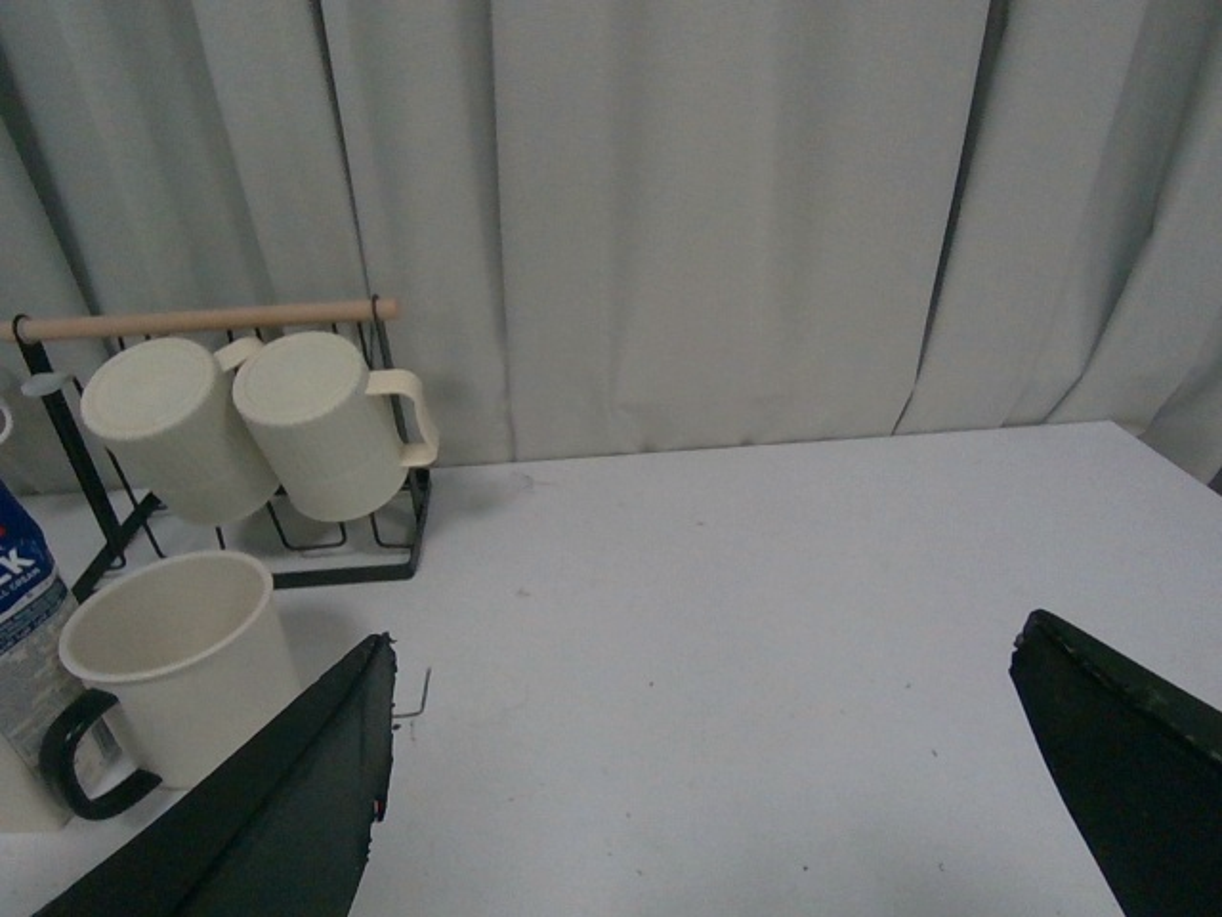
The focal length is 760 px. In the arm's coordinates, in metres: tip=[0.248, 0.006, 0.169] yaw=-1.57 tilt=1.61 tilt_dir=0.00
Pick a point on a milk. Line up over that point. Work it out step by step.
Milk: at (21, 612)
Going straight down, the gripper lands: below the image
Gap right in the image ≈ -0.262 m
Gap up in the image ≈ 0.176 m
Image right, in the arm's axes = (cos(yaw), sin(yaw)) = (cos(-1.57), sin(-1.57)) = (0.001, -1.000)
Image up, in the arm's axes = (-sin(yaw), cos(yaw)) = (1.000, 0.001)
Move = gap right × image right + gap up × image up = -0.262 × (0.001, -1.000) + 0.176 × (1.000, 0.001) = (0.176, 0.262) m
Target = tip + move = (0.248, 0.006) + (0.176, 0.262) = (0.424, 0.268) m
Distance to move = √(0.176² + 0.262²) = 0.316 m
Lined up before moving (within 0.02 m)? 0.316 ≥ 0.02, so no
